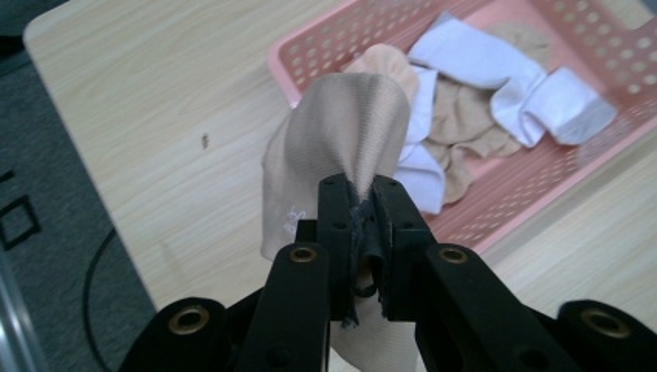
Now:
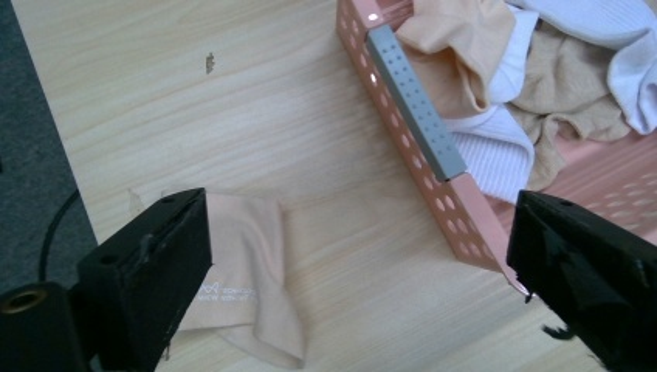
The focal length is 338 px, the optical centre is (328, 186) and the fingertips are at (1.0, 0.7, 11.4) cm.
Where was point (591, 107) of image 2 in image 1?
[486, 133]
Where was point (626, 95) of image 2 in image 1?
[510, 122]
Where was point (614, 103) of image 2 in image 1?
[501, 129]
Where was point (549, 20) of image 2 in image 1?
[446, 74]
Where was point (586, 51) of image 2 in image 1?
[477, 93]
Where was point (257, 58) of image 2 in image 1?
[239, 131]
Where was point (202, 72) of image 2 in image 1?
[200, 148]
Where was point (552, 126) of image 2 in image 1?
[457, 152]
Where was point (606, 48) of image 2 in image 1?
[491, 88]
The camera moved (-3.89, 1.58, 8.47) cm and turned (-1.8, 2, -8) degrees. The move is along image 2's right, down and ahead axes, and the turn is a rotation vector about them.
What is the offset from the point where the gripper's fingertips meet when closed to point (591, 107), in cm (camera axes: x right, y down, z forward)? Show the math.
Match in image 1: (486, 133)
Lens distortion: small
Corrected for the turn = (486, 133) rotated by (1.8, -2, 8) degrees = (479, 145)
Disparity in x = 479 - 591 = -112 px
Pixels from centre = 479 - 328 = 151 px
Depth = (focal length * move right - pixels from centre * move ahead) / disparity = (338 * (-3.89) - 151 * 8.47) / (-112) = (-1314.82 - 1278.97) / (-112) = -2593.79 / (-112) = 23.2 cm
Right of the camera: about 18.3 cm
Down from the camera: about -5.4 cm
From the fingertips = (right, down, depth) - fingertips = (18.3, -5.4, 23.2) - (1.0, 0.7, 11.4) = (17.3, -6.1, 11.8) cm
Between the fingers? no
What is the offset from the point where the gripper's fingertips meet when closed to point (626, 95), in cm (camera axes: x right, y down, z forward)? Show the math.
Match in image 1: (510, 122)
Lens distortion: small
Corrected for the turn = (510, 122) rotated by (1.8, -2, 8) degrees = (504, 137)
Disparity in x = 504 - 626 = -122 px
Pixels from centre = 504 - 328 = 176 px
Depth = (focal length * move right - pixels from centre * move ahead) / disparity = (338 * (-3.89) - 176 * 8.47) / (-122) = (-1314.82 - 1490.72) / (-122) = -2805.54 / (-122) = 23.0 cm
Right of the camera: about 20.6 cm
Down from the camera: about -6.3 cm
From the fingertips = (right, down, depth) - fingertips = (20.6, -6.3, 23.0) - (1.0, 0.7, 11.4) = (19.6, -7.0, 11.6) cm
Between the fingers? no
